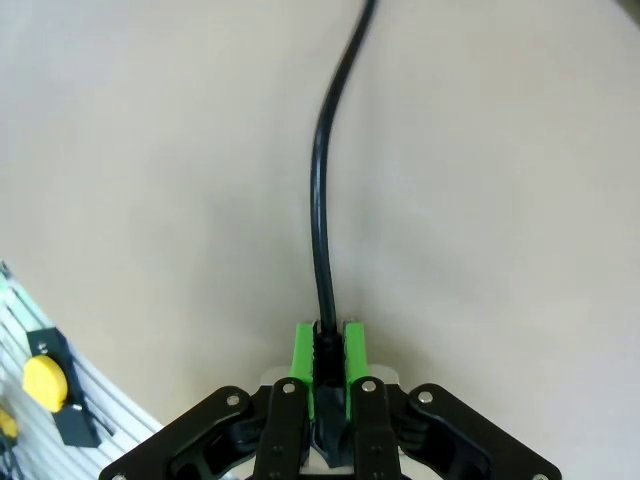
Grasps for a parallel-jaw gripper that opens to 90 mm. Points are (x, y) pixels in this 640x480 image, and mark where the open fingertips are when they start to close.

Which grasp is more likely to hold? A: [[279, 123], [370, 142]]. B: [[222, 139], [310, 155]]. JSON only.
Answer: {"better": "A", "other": "finger_hits_object"}

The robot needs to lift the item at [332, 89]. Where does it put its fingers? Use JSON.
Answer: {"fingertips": [[303, 97], [352, 120]]}

